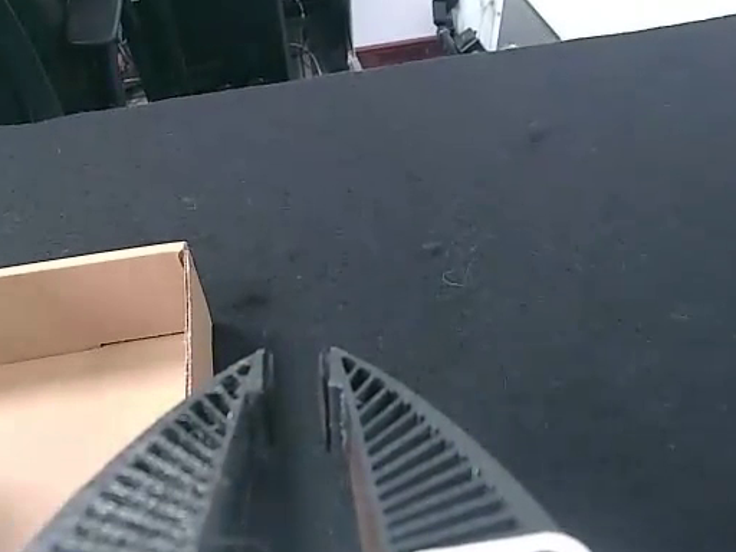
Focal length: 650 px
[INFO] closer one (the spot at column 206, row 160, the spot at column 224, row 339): spot at column 224, row 339
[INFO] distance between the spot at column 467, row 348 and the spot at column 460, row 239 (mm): 60
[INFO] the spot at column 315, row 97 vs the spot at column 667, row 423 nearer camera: spot at column 667, row 423
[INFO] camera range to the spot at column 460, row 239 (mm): 304
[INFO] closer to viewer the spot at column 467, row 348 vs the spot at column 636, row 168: spot at column 467, row 348
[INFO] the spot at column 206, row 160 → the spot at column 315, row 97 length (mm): 78
